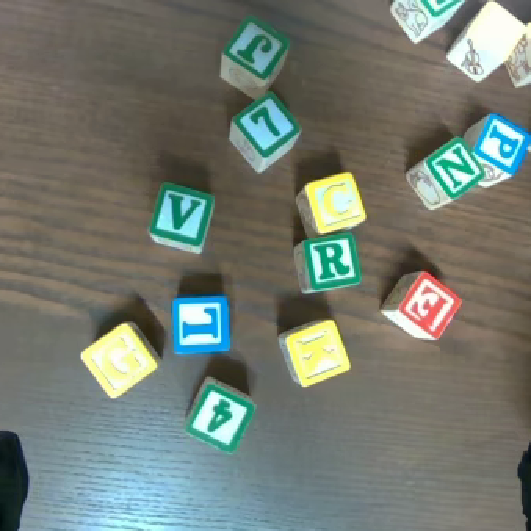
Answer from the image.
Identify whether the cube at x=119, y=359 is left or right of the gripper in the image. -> left
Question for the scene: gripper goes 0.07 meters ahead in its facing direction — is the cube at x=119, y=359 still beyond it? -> yes
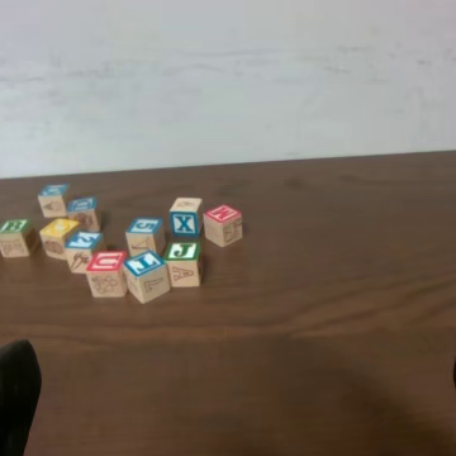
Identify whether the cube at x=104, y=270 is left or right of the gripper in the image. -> left
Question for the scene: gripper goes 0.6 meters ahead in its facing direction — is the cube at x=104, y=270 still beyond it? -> no
